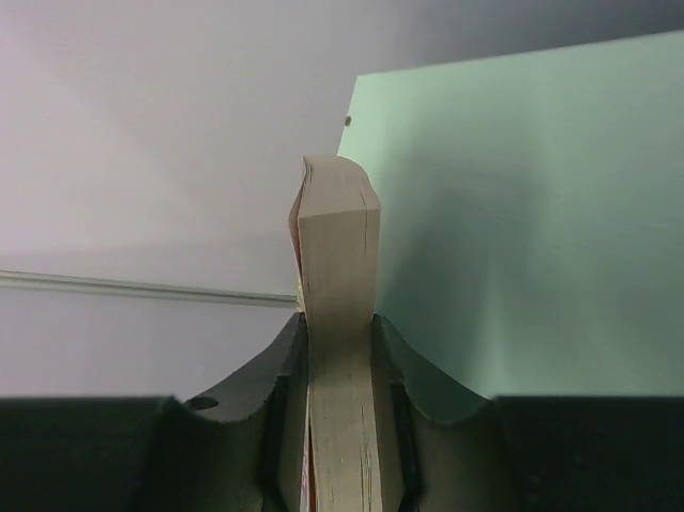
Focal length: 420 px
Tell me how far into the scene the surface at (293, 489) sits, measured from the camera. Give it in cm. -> 10 cm.
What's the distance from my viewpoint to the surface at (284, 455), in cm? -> 8 cm.
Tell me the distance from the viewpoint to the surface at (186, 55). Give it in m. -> 0.36 m.
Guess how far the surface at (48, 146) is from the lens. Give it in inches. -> 19 in.
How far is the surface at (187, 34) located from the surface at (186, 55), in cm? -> 2 cm.
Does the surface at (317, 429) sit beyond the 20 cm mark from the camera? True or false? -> False.
